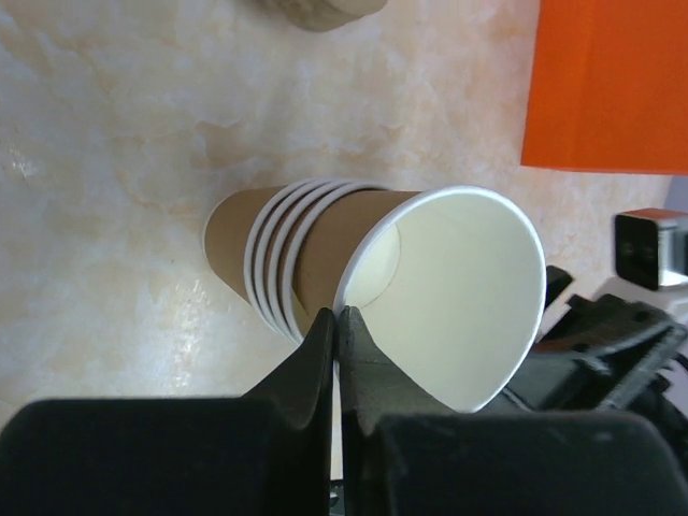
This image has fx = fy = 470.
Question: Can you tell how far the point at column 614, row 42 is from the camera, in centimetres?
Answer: 42.8

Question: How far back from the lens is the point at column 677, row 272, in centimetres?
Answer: 24.5

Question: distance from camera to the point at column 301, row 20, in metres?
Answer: 0.265

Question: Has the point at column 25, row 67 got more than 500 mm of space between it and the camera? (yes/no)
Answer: No

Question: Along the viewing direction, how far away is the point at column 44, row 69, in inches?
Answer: 9.2

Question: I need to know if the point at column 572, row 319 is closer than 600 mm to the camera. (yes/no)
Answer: Yes

